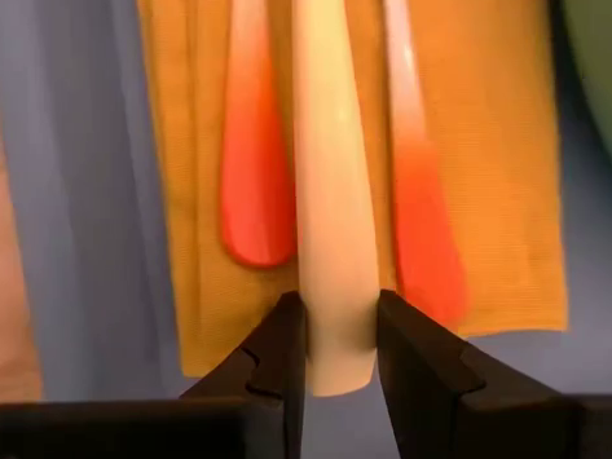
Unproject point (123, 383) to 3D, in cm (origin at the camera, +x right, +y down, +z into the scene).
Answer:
(-4.6, 3.9, 10.4)

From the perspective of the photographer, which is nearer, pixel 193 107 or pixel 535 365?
pixel 193 107

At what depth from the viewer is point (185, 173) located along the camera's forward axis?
105 millimetres

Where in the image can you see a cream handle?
(334, 190)

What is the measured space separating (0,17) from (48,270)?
0.191ft

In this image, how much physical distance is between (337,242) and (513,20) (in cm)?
8.9

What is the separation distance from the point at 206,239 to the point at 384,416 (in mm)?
75

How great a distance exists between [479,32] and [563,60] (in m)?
0.041

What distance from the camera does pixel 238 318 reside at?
0.107 meters

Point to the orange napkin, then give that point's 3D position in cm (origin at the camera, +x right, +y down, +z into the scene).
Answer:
(500, 164), at (5.7, -1.9, 12.5)

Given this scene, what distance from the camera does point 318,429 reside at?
12.0 cm

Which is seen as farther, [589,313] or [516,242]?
[589,313]

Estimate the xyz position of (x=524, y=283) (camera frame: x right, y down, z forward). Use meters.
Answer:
(0.066, 0.016, 0.126)

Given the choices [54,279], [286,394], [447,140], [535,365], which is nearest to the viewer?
[286,394]

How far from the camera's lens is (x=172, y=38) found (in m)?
0.102

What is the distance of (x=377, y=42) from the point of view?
112 millimetres

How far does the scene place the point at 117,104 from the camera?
0.341ft

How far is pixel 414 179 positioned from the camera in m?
0.113

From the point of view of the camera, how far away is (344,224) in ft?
0.322
